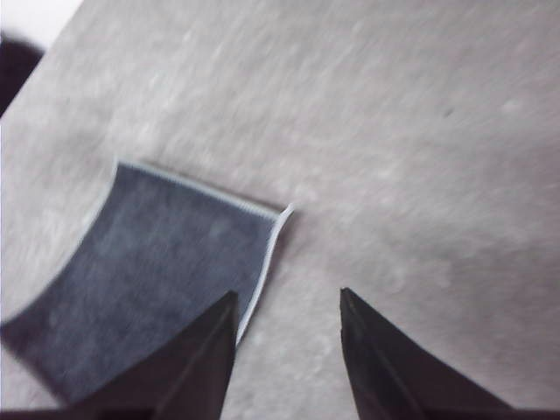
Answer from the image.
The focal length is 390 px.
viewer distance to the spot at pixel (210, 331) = 9.6 centimeters
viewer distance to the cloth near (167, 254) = 36.2 centimeters
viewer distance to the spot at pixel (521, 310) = 21.1 centimeters
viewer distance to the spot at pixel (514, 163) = 24.5 centimeters
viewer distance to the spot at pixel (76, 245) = 44.3 centimeters
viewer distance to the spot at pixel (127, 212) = 41.6 centimeters
